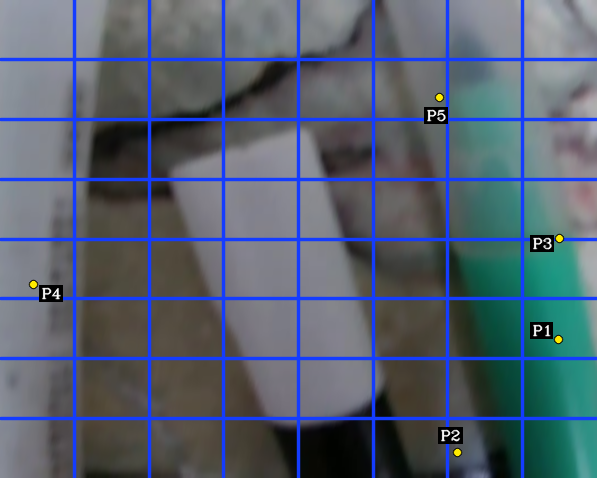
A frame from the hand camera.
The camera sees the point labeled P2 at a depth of four inches.
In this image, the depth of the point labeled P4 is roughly three inches.
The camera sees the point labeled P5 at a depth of three inches.
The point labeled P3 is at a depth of three inches.
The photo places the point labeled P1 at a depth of three inches.
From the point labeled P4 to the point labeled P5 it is two inches.
